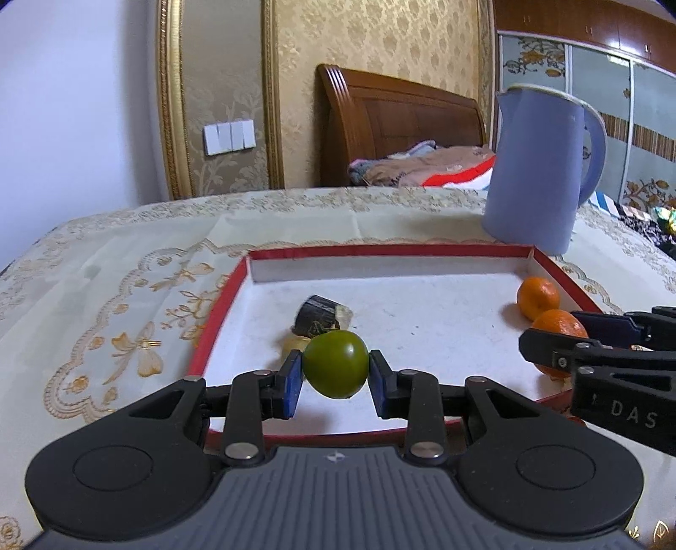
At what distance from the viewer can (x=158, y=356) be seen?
0.724ft

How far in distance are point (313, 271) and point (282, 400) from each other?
218 millimetres

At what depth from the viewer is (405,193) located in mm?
590

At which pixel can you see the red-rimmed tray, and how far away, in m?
(219, 312), 0.228 m

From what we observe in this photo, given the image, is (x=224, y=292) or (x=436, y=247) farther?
(x=436, y=247)

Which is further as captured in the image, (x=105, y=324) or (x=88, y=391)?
(x=105, y=324)

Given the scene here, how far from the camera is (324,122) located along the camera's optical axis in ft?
3.87

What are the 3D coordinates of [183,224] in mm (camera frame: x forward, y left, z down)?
(468, 246, -91)

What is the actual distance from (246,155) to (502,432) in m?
1.03

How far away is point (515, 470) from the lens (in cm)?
4.8

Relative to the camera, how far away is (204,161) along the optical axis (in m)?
0.84

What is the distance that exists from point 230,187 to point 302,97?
0.47 meters

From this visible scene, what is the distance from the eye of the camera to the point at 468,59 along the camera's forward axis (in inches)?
76.80

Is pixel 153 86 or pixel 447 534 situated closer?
pixel 447 534

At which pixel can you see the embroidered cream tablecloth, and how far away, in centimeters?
[126,261], 36.3 centimeters

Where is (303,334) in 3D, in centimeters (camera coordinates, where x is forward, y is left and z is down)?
(22.4, 2.3, 3.9)

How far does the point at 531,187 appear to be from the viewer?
354 mm

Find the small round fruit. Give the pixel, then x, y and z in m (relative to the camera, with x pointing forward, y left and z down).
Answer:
(336,364), at (0.134, 0.000, 0.036)

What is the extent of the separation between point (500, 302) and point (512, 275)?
0.06 metres

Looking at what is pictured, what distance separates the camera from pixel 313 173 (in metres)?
1.23
